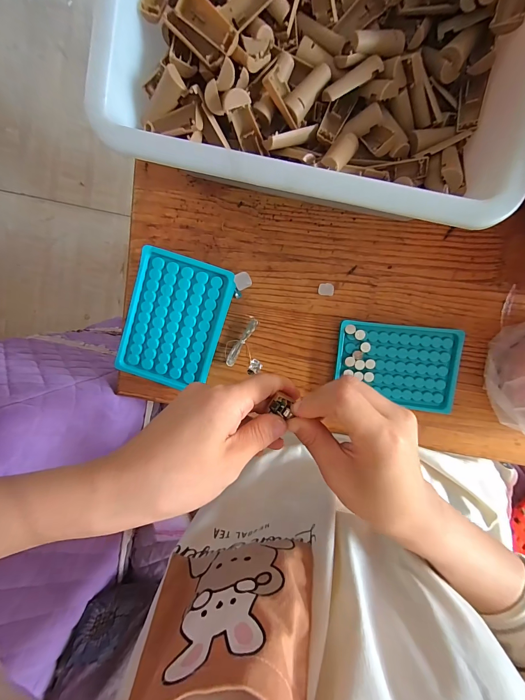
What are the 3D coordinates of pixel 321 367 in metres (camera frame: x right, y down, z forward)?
(0.070, 0.021, 0.366)

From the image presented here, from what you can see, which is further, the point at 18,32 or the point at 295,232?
the point at 18,32

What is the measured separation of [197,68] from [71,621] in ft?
2.09

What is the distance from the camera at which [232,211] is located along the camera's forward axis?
0.35m

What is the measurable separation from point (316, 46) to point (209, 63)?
0.304 ft

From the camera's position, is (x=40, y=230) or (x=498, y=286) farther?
(x=40, y=230)

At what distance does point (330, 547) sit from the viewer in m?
0.23

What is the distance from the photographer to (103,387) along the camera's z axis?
38.2 cm

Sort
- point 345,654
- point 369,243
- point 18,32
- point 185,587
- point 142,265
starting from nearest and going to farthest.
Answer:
point 345,654 → point 185,587 → point 142,265 → point 369,243 → point 18,32

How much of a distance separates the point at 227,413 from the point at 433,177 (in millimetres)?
257

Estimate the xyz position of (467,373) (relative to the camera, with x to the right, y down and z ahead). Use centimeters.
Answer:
(23.8, 2.7, 35.9)

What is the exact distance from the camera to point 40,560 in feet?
1.08

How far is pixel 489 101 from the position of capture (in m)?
0.25

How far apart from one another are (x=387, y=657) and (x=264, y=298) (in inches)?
12.13

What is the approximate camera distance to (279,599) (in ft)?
0.57

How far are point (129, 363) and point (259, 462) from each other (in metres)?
0.17

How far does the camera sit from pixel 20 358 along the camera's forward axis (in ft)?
1.29

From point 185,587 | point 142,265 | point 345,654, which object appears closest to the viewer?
point 345,654

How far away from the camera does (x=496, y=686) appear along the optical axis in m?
0.17

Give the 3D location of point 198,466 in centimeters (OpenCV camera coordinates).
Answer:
(-3.4, 6.1, 16.3)

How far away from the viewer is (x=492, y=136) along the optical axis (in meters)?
0.24

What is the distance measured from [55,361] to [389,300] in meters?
0.43

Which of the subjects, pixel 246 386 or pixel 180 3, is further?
pixel 180 3
